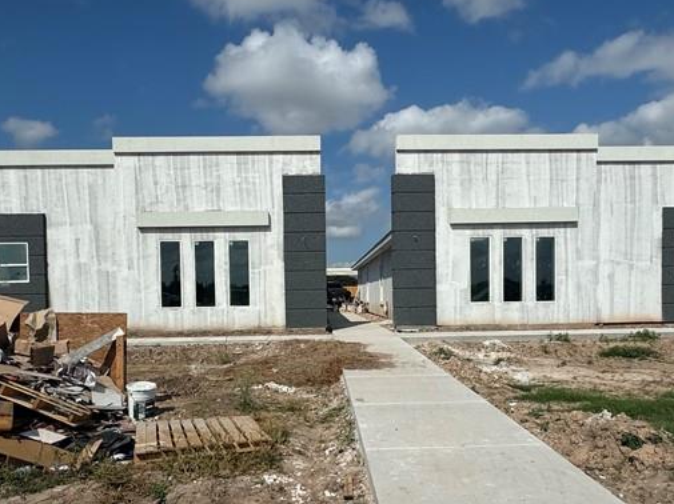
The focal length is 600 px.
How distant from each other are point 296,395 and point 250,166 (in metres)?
11.6

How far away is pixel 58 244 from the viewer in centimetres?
1952

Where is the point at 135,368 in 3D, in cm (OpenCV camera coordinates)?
(-439, 260, 1281)

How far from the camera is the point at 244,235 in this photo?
19.7 metres

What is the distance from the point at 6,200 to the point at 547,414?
18270mm

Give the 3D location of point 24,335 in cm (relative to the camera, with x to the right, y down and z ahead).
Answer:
(-499, 137, 945)

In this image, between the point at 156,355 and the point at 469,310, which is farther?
the point at 469,310

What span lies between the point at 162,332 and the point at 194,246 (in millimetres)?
3012

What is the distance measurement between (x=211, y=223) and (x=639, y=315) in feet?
48.9

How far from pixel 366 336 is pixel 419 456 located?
1285 cm

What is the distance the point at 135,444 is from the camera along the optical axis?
6019mm

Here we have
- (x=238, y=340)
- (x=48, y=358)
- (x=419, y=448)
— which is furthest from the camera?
(x=238, y=340)

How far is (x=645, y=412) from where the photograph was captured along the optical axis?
7.36 meters

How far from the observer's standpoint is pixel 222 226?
19531mm

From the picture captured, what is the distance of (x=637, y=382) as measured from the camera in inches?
406

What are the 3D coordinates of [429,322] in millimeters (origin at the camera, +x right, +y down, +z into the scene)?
(3097, 2449, 19965)

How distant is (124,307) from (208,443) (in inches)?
573

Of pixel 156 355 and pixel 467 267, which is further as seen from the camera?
pixel 467 267

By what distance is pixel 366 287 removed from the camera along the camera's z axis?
39.5 m

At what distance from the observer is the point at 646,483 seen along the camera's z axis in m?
5.03

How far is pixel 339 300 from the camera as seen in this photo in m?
46.6

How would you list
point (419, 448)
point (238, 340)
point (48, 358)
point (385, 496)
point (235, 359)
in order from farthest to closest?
point (238, 340) → point (235, 359) → point (48, 358) → point (419, 448) → point (385, 496)

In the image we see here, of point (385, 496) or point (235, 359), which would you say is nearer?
point (385, 496)
